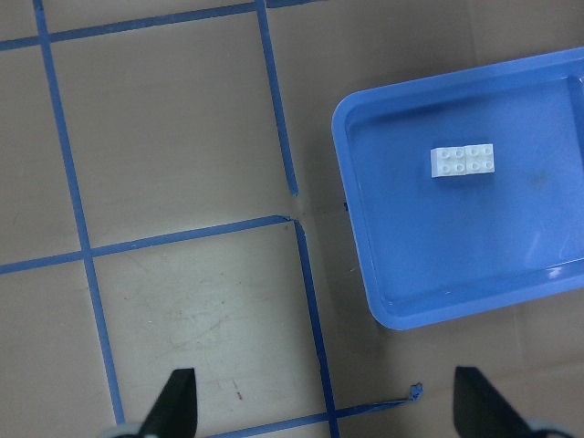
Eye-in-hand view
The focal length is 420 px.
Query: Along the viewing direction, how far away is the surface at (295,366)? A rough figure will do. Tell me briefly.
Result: 49 cm or so.
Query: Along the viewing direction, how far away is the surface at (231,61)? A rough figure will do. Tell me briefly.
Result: 48 cm or so.
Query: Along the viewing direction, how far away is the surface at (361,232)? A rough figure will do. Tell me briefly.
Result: 46 cm or so.
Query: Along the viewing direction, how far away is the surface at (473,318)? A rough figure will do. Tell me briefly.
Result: 51 cm or so.
